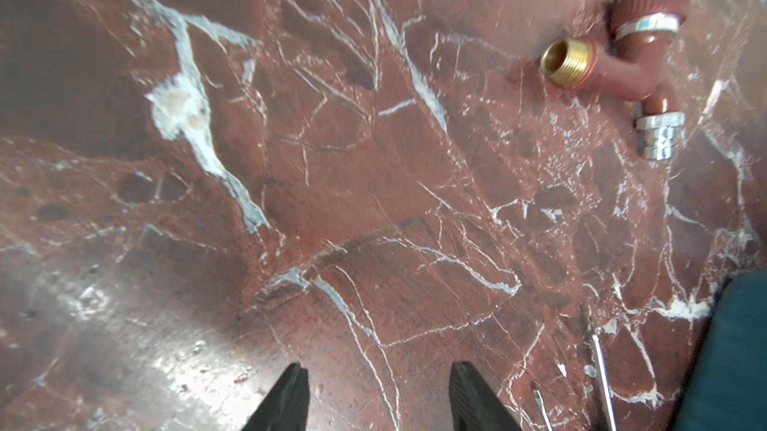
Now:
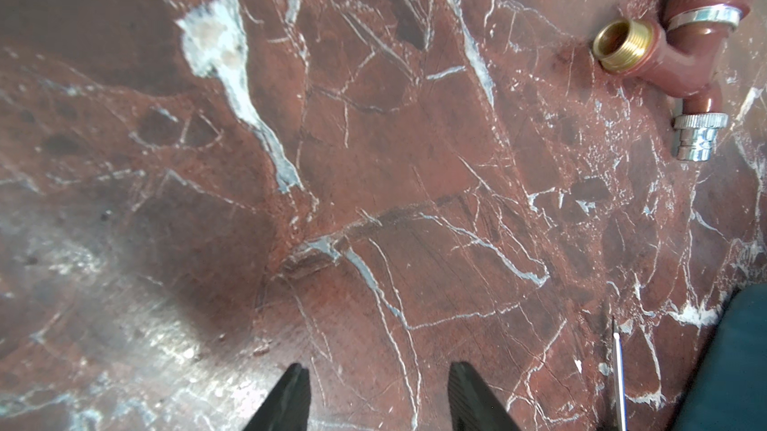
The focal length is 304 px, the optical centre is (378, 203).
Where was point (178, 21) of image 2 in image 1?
[147, 95]
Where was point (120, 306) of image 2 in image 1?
[110, 348]
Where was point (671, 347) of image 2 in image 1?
[662, 344]
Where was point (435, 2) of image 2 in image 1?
[380, 46]
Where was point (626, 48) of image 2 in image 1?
[567, 65]
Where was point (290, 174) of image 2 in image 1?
[257, 215]
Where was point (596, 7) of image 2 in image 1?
[541, 28]
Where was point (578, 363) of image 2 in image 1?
[562, 367]
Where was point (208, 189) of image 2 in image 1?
[182, 237]
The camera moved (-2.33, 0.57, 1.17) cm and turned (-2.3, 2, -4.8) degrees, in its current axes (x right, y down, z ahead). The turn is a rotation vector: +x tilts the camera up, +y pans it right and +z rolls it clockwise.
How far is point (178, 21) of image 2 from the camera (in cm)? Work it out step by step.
Match in image 1: (147, 95)
Lens distortion: small, but non-square pixels can throw off triangulation
Depth: about 10.3 cm
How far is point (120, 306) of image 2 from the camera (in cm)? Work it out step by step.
Match in image 1: (110, 348)
Lens distortion: small, but non-square pixels can throw off triangulation
Depth: about 10.3 cm
